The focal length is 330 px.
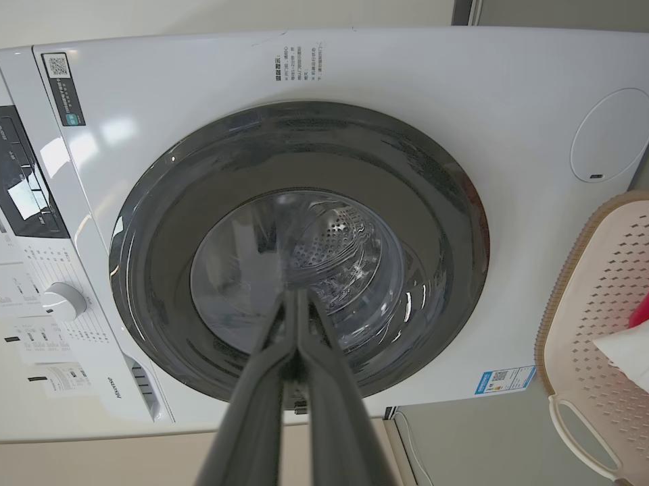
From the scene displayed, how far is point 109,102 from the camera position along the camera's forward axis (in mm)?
308

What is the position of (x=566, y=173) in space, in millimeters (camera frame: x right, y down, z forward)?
(298, -86, 430)

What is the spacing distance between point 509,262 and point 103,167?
0.535m

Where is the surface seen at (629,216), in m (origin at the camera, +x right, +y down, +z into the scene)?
(0.324, -0.028, 0.371)

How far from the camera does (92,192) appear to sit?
350 mm

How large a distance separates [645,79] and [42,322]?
1175 millimetres

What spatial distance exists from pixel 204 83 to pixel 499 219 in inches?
15.39

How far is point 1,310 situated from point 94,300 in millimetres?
512

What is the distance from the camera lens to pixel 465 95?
36.3 centimetres

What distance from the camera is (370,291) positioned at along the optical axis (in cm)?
52.1

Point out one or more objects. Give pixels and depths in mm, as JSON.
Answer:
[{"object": "basket", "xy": [598, 284], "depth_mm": 431}]

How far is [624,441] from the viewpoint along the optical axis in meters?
0.411

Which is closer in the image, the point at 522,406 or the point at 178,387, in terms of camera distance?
the point at 178,387

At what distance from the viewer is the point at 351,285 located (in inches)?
20.72

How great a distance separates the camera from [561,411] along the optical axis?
1.476 ft

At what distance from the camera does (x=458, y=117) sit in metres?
0.374

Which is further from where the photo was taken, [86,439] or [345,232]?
[86,439]

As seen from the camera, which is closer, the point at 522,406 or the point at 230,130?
the point at 230,130
